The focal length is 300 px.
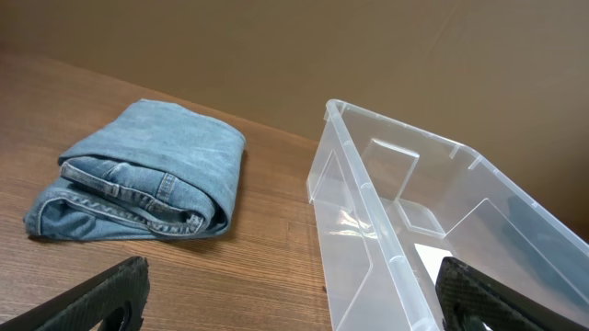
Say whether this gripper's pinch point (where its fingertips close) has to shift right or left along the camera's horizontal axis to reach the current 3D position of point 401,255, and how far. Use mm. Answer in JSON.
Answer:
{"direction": "right", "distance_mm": 70}

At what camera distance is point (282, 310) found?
278 mm

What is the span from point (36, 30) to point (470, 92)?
2.621 ft

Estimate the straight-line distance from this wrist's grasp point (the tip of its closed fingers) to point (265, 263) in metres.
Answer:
0.234

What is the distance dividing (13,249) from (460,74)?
0.680m

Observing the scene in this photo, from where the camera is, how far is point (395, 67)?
0.559 meters

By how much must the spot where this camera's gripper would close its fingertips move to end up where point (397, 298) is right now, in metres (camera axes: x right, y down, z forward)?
(0.065, 0.050, 0.093)

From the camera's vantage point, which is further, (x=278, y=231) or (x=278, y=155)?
(x=278, y=155)

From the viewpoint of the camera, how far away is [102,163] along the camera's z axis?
0.285 metres

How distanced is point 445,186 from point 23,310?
55.6 centimetres

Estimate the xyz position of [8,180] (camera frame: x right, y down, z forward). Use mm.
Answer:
(-281, 14, 289)

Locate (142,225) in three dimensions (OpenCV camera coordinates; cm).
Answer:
(-14.9, 5.7, 28.7)

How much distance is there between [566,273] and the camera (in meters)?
0.321

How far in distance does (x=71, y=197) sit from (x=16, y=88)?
282 millimetres

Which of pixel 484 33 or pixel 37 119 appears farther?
pixel 484 33

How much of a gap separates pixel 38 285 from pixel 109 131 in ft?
0.610

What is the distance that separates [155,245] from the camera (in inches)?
11.30

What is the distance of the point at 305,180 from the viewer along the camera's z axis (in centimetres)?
48.4

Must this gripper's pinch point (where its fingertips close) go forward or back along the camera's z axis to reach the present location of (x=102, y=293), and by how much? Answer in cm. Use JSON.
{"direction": "back", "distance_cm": 2.2}

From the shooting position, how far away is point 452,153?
50.0 cm

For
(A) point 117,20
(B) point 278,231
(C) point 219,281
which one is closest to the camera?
(C) point 219,281

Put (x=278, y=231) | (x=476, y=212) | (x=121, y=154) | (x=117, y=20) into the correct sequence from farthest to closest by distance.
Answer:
(x=117, y=20)
(x=476, y=212)
(x=278, y=231)
(x=121, y=154)

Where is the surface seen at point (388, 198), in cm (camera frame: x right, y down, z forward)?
(16.4, 5.7, 53.0)

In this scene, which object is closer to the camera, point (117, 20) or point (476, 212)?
point (476, 212)

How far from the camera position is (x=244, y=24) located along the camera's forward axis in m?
0.510

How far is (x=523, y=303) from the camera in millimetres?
64

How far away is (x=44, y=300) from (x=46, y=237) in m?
0.062
